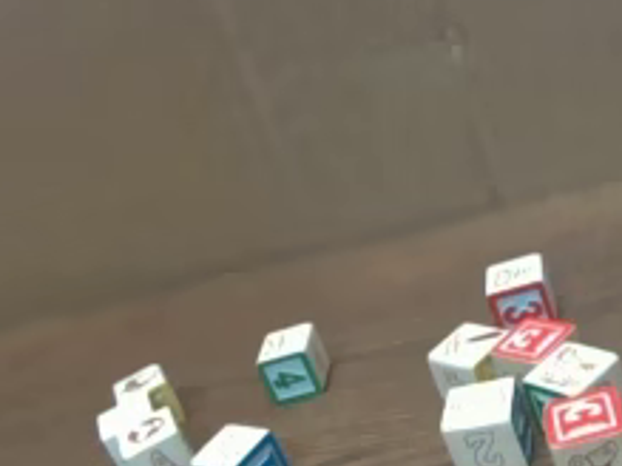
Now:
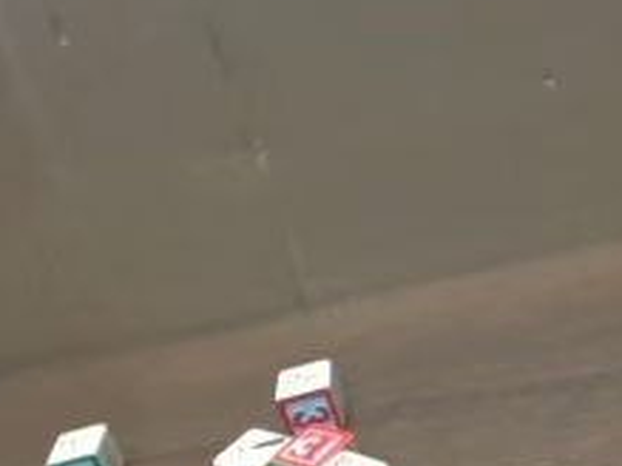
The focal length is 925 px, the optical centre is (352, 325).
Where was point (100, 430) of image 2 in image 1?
[307, 329]
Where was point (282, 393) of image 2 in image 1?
[492, 288]
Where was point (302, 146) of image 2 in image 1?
[500, 35]
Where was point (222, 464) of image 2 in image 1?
[438, 358]
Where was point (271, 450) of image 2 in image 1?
[488, 343]
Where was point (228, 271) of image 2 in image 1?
[421, 171]
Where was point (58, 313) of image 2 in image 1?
[251, 221]
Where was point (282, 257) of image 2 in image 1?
[477, 154]
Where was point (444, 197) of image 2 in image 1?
out of view
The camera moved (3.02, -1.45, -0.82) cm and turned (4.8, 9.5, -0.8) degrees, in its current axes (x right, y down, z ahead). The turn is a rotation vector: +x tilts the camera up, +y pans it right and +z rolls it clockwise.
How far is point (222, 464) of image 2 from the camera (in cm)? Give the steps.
In image 1: (438, 358)
Lens distortion: small
Without the rotation = (438, 358) rotated by (-4.8, -9.5, 0.8) degrees = (283, 436)
Disparity in x = 283 - 222 = 61 px
Pixels from centre = 283 - 352 = -69 px
Depth = (focal length * move right - pixels from centre * move ahead) / disparity = (925 * 3.02 - (-69) * (-0.82)) / 61 = (2793.5 - 56.58) / 61 = 2736.92 / 61 = 44.9 cm
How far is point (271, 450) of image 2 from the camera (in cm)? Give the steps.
In image 1: (488, 343)
Lens distortion: small
Without the rotation = (488, 343) rotated by (-4.8, -9.5, 0.8) degrees = (333, 421)
Disparity in x = 333 - 271 = 62 px
Pixels from centre = 333 - 352 = -19 px
Depth = (focal length * move right - pixels from centre * move ahead) / disparity = (925 * 3.02 - (-19) * (-0.82)) / 62 = (2793.5 - 15.58) / 62 = 2777.92 / 62 = 44.8 cm
